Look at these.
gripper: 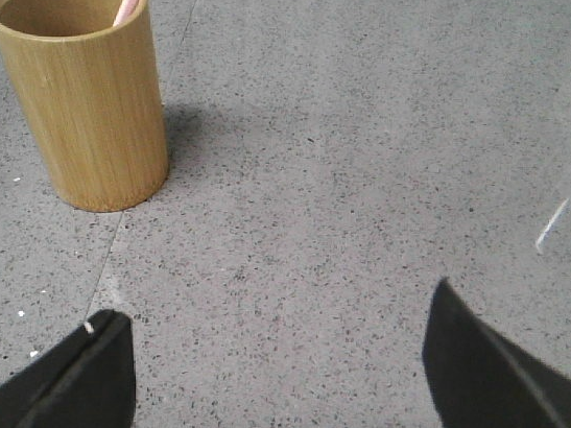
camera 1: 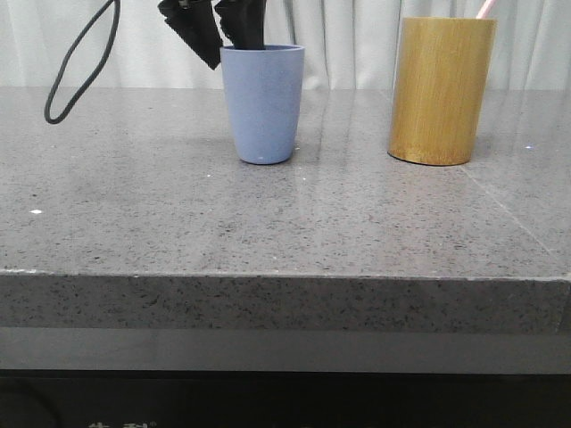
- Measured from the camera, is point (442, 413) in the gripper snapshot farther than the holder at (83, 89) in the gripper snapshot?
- nope
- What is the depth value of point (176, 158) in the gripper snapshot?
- about 379 mm
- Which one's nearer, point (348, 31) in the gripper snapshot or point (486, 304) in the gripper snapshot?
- point (486, 304) in the gripper snapshot
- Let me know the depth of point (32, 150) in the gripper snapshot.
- about 373 mm
